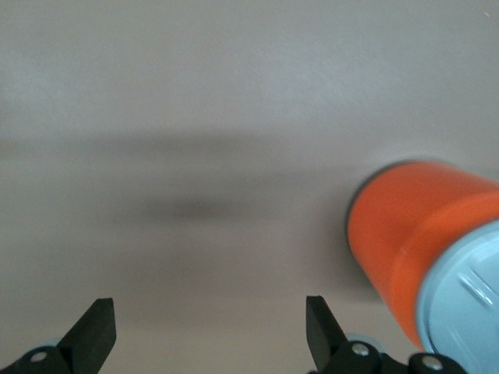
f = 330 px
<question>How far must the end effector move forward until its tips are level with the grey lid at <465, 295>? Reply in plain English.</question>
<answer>Counting only the direction the gripper points, the grey lid at <465, 295> is ahead of the jaw tips by 9.0 centimetres.</answer>
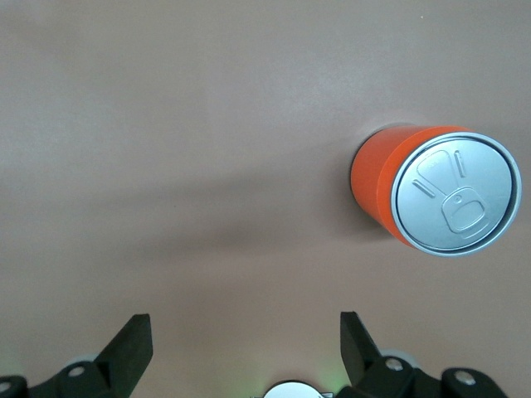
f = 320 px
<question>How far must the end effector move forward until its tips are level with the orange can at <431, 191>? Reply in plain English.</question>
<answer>Counting only the direction the gripper points, the orange can at <431, 191> is ahead of the jaw tips by 25.3 centimetres.</answer>
